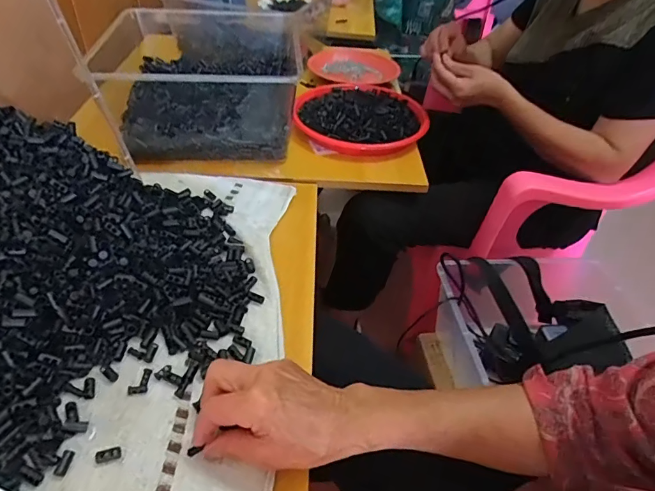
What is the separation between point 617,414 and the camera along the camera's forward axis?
32.7 centimetres

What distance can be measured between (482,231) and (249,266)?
1.533 ft

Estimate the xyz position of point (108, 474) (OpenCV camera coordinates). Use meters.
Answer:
(-0.175, 0.183, 0.357)

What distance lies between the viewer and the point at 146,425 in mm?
388

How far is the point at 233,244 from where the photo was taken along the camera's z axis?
547 millimetres

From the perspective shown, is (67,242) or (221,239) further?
(221,239)

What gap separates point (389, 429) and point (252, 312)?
0.675 ft

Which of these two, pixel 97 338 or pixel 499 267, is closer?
pixel 97 338

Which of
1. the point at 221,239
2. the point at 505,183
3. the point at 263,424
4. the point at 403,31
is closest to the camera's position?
the point at 263,424

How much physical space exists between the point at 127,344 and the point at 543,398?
38.3 centimetres

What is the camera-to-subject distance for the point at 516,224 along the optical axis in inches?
31.55

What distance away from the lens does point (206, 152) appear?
0.674 meters

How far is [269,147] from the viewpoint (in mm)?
686

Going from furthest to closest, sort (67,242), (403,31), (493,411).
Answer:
(403,31), (67,242), (493,411)

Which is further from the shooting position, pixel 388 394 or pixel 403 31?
pixel 403 31

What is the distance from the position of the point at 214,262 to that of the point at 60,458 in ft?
0.774

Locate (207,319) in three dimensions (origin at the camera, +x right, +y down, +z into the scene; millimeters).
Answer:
(-125, 77, 462)

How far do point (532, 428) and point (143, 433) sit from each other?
0.323 meters

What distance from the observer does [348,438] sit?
1.094 feet

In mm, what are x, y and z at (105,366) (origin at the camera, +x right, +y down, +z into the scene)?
(-210, 114, 421)

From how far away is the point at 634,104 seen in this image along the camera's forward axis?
28.12 inches

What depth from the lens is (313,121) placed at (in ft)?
2.545

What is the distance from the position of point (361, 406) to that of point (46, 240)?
0.346m
